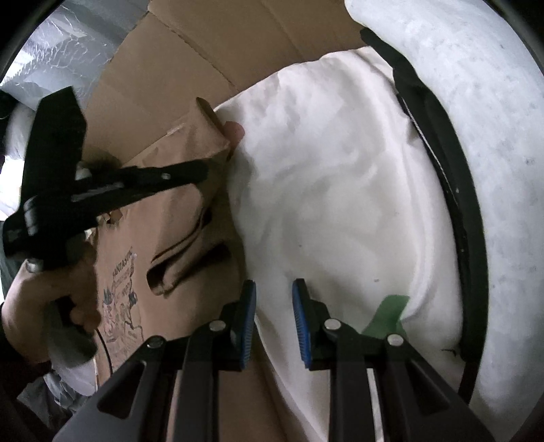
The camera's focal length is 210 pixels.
Looking through the camera, the spot at (125, 264) is about 27.2 cm away.
The camera is separated from the spot at (138, 215) by 28.3 cm.
Comparing the spot at (224, 175) with the spot at (300, 378), the object at greater depth is the spot at (224, 175).
distance from the spot at (410, 257) to the spot at (300, 378) is roughly 10.3 cm
